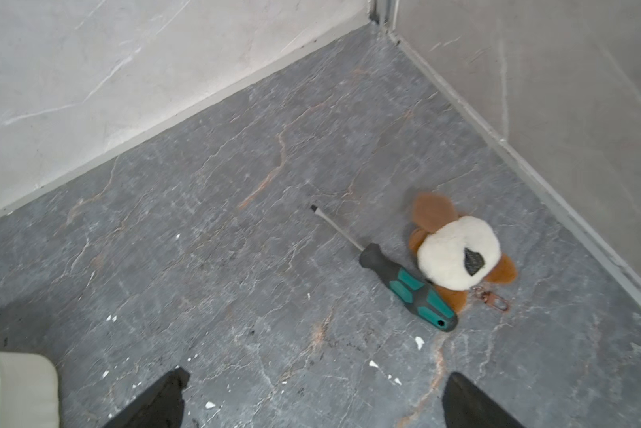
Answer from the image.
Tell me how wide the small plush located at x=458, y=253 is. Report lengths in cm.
7.5
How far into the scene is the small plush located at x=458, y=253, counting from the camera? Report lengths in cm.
24.2
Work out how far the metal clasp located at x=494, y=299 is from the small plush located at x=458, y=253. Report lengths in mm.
65
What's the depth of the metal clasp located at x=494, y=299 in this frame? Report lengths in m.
0.260
